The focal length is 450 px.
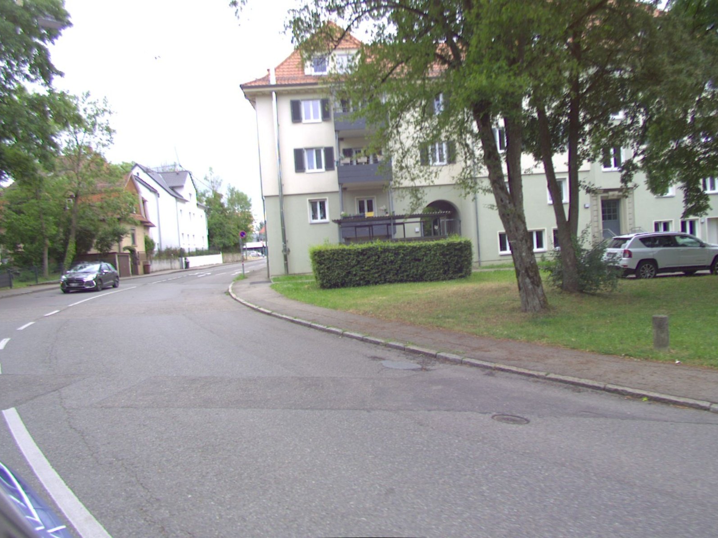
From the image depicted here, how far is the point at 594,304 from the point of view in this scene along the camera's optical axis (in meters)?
11.0

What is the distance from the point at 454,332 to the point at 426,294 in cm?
599

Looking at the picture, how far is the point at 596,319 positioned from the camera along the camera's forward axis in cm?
931

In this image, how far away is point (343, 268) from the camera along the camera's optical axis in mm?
17701

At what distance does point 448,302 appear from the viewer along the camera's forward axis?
12569 millimetres

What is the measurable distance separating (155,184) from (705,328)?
2304 inches

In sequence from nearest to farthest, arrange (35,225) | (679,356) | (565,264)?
(679,356), (565,264), (35,225)

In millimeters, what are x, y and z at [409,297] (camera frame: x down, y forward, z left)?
(906, 14828, -1691)

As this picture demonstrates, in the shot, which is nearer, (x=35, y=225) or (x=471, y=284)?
(x=471, y=284)

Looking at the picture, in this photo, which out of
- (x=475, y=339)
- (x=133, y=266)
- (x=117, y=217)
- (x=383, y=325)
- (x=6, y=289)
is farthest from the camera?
(x=133, y=266)

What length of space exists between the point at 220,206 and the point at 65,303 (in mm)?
58339

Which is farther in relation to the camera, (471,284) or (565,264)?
(471,284)

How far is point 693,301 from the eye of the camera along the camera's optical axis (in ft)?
34.3

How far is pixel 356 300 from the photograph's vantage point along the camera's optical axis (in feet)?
48.7

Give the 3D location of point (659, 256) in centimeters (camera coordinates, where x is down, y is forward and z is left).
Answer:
(-40, 1486, -1024)

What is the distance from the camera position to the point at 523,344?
7.64m

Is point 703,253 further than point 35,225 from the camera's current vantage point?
No

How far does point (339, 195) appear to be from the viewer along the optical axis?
27.1 meters

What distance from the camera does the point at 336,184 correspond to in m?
27.0

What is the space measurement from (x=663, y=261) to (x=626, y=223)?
1199 centimetres

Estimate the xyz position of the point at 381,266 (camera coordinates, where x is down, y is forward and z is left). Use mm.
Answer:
(-108, 17785, -914)

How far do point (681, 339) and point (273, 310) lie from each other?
10580 millimetres

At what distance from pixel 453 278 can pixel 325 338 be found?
949cm
